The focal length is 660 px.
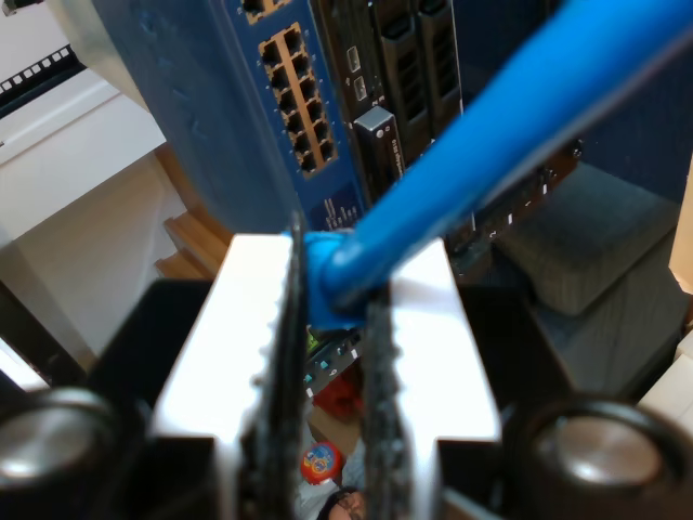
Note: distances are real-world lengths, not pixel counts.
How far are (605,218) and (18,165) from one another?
2.496 metres

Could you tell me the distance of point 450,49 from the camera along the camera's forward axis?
0.395m

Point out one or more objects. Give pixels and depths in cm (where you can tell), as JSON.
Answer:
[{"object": "blue cable", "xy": [476, 141]}, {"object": "blue network switch", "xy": [287, 92], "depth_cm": 35.0}]

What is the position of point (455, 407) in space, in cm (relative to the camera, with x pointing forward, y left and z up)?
(7.0, -1.1, -1.6)

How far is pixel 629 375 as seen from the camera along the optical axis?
1581mm

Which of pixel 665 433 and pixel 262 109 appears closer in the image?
pixel 665 433

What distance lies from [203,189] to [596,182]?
2.721ft

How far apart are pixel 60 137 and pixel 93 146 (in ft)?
0.516

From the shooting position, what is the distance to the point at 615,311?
1256 millimetres

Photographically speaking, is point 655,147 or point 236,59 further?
point 655,147

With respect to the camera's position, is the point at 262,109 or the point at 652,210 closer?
the point at 262,109

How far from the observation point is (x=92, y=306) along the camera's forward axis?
350.5 centimetres

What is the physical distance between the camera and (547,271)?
1094 mm

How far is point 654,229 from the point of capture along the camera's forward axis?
1.163 metres

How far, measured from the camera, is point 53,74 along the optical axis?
2.956 ft

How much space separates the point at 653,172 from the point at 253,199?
31.7cm

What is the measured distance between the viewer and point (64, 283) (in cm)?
331.5

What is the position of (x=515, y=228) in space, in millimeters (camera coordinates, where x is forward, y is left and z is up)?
(1133, -277, 51)
